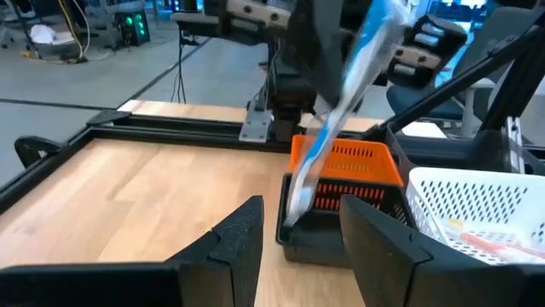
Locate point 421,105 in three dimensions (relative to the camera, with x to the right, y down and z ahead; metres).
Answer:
(0.237, -0.082, 0.444)

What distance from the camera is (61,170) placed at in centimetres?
42.9

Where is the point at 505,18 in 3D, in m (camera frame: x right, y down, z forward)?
(1.235, -0.736, 1.461)

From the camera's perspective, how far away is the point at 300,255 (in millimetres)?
305

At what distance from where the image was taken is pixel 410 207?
0.326 metres

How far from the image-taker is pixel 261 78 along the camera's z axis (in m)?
3.239

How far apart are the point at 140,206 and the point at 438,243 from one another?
38.8cm

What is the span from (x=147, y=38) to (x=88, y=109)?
2.387 metres

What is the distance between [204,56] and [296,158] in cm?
391.7

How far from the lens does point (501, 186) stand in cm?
34.8

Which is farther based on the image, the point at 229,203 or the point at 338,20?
the point at 229,203

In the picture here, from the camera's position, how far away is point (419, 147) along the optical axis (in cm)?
50.6

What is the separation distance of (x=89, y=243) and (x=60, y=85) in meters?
3.352

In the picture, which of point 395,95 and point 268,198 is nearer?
point 268,198

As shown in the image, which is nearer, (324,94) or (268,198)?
(324,94)

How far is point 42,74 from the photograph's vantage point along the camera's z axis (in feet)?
10.193

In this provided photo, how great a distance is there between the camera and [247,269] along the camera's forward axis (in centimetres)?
7.5
